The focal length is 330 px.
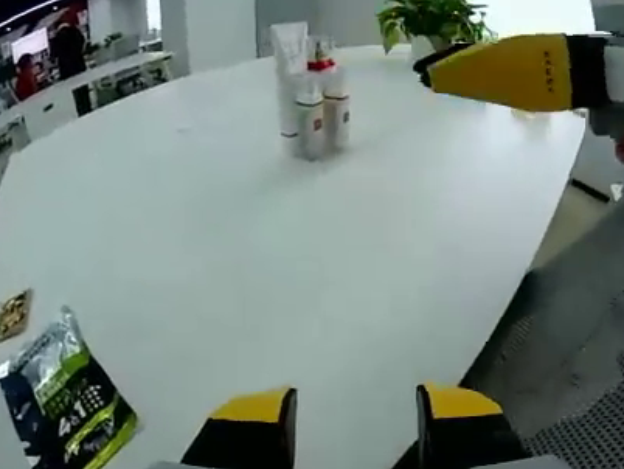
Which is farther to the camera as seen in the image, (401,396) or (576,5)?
(576,5)

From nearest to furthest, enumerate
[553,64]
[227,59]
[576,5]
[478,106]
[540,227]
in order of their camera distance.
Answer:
[553,64] < [540,227] < [478,106] < [576,5] < [227,59]

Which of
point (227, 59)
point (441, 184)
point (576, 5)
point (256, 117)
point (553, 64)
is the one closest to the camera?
point (553, 64)

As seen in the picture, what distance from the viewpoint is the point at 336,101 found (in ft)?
1.347

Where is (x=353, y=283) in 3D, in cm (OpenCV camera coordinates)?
(3.4, 4.1, 26.9)

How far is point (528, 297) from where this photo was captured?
0.798 ft

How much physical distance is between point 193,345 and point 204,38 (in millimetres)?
2905

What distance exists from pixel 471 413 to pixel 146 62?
265.6cm

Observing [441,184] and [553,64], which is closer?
[553,64]

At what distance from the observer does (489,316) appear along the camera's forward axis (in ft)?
0.759

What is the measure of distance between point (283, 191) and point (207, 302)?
171 millimetres

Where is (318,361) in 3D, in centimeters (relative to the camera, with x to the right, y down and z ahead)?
(0.3, 8.7, 21.5)

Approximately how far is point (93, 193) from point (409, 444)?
19.74 inches

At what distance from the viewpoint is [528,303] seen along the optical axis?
0.237m

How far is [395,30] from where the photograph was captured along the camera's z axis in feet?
3.324

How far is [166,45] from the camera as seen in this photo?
252.5 centimetres

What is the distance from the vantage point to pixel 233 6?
2.352m

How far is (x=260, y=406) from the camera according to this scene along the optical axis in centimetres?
9.3

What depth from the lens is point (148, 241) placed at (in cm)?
32.3

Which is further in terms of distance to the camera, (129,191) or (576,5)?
(576,5)

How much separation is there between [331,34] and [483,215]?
308.7cm

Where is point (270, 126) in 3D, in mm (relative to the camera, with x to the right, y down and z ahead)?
(-75, -188, 551)

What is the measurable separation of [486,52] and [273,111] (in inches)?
23.15
